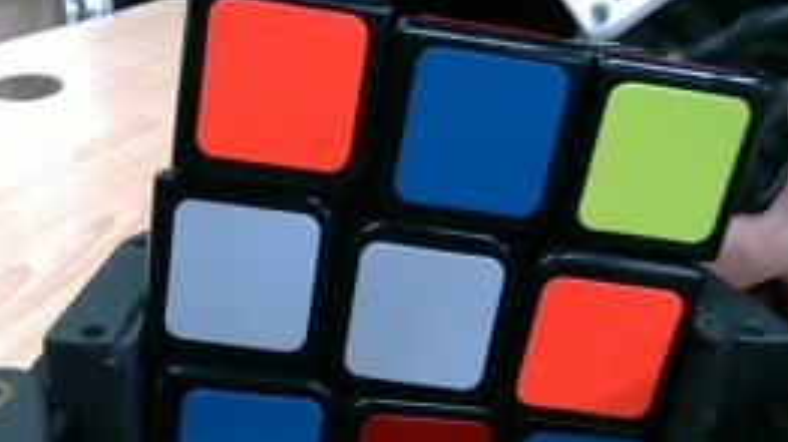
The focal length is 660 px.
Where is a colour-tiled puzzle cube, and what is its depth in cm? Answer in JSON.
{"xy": [443, 190], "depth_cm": 7.4}
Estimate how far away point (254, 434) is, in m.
0.080
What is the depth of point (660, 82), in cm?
7.0
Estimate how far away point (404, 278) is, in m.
0.076
